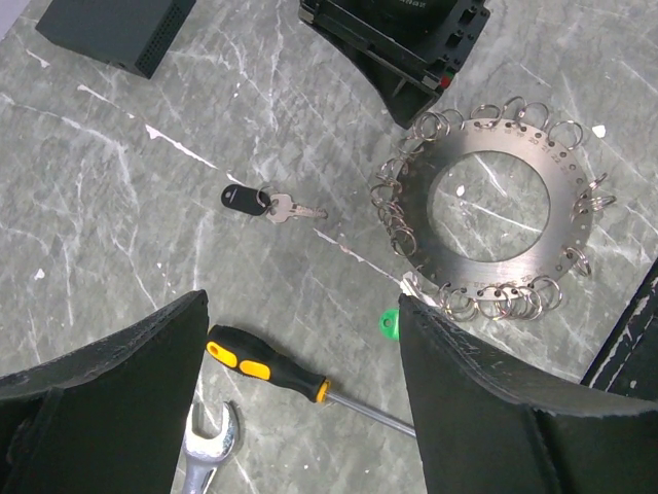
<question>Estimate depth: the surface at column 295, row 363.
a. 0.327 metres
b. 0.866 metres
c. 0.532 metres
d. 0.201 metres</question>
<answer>a</answer>
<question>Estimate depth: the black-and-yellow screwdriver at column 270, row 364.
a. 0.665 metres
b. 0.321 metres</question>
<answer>b</answer>
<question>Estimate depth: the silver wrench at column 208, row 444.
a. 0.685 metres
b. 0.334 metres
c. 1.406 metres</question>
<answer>b</answer>
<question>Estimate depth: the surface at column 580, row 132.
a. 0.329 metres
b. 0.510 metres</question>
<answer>a</answer>
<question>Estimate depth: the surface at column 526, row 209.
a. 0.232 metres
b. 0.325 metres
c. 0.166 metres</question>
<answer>b</answer>
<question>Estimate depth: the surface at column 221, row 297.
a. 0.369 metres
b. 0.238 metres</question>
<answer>a</answer>
